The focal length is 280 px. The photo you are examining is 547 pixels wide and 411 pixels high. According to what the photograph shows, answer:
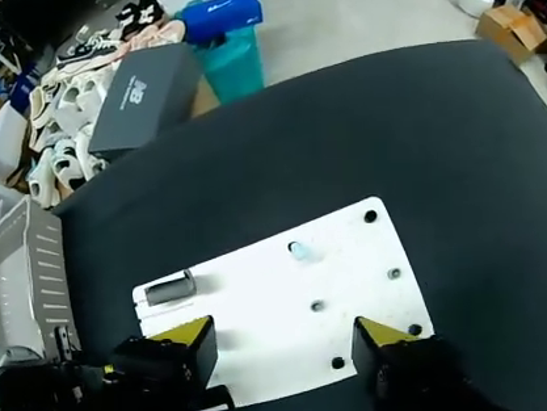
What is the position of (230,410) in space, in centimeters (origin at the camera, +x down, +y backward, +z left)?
(21.9, -23.6, 4.9)

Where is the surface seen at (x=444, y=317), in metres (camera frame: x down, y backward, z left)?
(0.112, -0.225, -0.172)

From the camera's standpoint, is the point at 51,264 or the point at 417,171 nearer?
the point at 417,171

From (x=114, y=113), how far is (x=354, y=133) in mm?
565

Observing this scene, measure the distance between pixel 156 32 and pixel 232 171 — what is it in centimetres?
78.9

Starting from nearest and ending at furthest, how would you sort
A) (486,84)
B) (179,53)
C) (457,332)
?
(457,332)
(486,84)
(179,53)

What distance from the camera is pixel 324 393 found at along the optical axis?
0.226m

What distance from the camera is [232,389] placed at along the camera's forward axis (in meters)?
0.236

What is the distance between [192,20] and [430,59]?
1016mm

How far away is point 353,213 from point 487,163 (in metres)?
0.190

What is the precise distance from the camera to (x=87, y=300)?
12.13 inches

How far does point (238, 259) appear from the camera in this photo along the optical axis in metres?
0.277

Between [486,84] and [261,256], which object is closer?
[261,256]

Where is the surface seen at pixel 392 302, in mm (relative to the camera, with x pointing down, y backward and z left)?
(92, -235, -113)

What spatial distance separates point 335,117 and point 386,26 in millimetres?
1538

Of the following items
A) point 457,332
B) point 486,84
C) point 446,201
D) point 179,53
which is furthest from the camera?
point 179,53

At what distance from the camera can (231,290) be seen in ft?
0.879

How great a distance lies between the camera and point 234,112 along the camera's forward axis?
344 mm

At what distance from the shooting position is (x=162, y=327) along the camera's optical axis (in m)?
0.269

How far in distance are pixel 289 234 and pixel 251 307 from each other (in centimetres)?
8.3

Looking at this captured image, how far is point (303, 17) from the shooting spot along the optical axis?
57.17 inches

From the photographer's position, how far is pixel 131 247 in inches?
12.39

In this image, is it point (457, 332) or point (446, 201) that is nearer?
point (457, 332)
